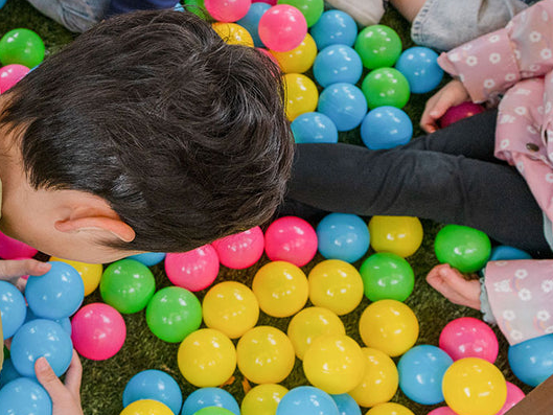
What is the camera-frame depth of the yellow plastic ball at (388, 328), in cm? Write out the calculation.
Opposite edges: (358, 328), (419, 328)
Real size across the line of sight ≈ 8.7 cm
Apparent size = 419 − 358 = 61 px
Focal length ≈ 910 px
Depth = focal length × real size ÷ apparent size = 910 × 8.7 ÷ 61 = 129.8 cm
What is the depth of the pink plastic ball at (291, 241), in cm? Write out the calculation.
Opposite edges: (264, 241), (317, 241)
Real size across the line of sight ≈ 8.0 cm
Apparent size = 317 − 264 = 53 px
Depth = focal length × real size ÷ apparent size = 910 × 8.0 ÷ 53 = 137.4 cm
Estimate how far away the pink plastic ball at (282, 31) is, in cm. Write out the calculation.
Opposite edges: (258, 28), (307, 28)
Real size across the line of sight ≈ 8.1 cm
Apparent size = 307 − 258 = 49 px
Depth = focal length × real size ÷ apparent size = 910 × 8.1 ÷ 49 = 150.4 cm
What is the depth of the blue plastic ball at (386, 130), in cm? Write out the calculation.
Opposite edges: (360, 128), (412, 128)
Real size across the line of sight ≈ 8.5 cm
Apparent size = 412 − 360 = 52 px
Depth = focal length × real size ÷ apparent size = 910 × 8.5 ÷ 52 = 148.8 cm
